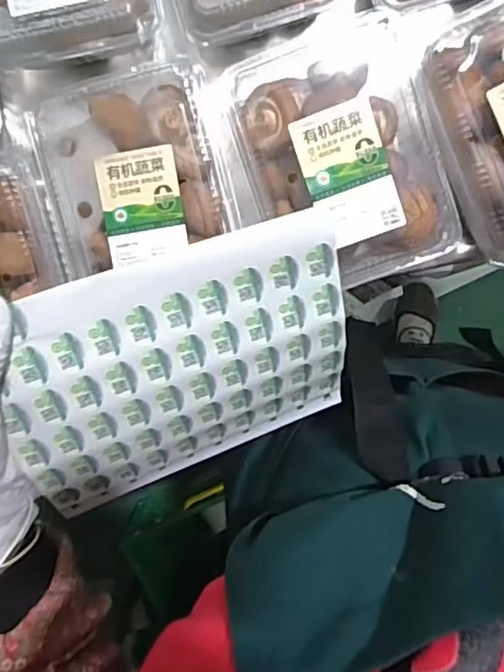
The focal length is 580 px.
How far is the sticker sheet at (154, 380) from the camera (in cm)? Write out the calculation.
Edges: (4, 422), (344, 308)
Physical span: about 21.7 cm
Apparent span = sqrt((344 - 4)^2 + (422 - 308)^2) = 359 px
Distance from the camera = focal length * physical span / apparent span = 580 * 21.7 / 359 = 35.1 cm
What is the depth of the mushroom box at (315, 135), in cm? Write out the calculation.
Edges: (284, 41), (370, 282)
Physical span: about 18.3 cm
Apparent span = sqrt((370 - 284)^2 + (282 - 41)^2) = 256 px
Distance from the camera = focal length * physical span / apparent span = 580 * 18.3 / 256 = 41.5 cm
